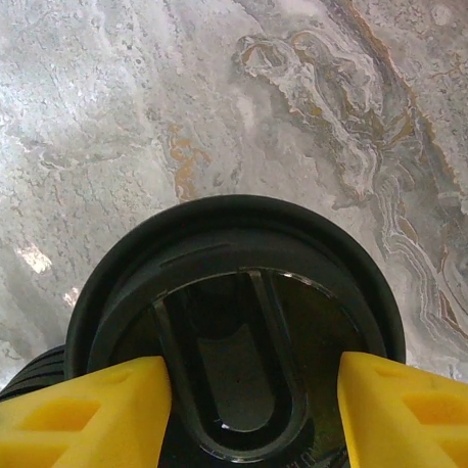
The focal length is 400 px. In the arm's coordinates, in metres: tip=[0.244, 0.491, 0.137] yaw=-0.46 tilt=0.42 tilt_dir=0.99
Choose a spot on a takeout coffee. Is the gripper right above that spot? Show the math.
Takeout coffee: at (227, 284)
Where the gripper would land: (253, 374)
Offset right in the image ~ -0.006 m
Offset up in the image ~ 0.023 m
Image right, in the arm's axes = (cos(yaw), sin(yaw)) = (cos(-0.46), sin(-0.46)) = (0.896, -0.444)
Image up, in the arm's axes = (-sin(yaw), cos(yaw)) = (0.444, 0.896)
Move = offset right * image right + offset up * image up = -0.006 * (0.896, -0.444) + 0.023 * (0.444, 0.896) = (0.005, 0.023) m
Target = tip + move = (0.244, 0.491) + (0.005, 0.023) = (0.249, 0.514) m
Distance to move = sqrt(0.005**2 + 0.023**2) = 0.024 m
Lined up (within 0.02 m)? 0.024 >= 0.02, so no
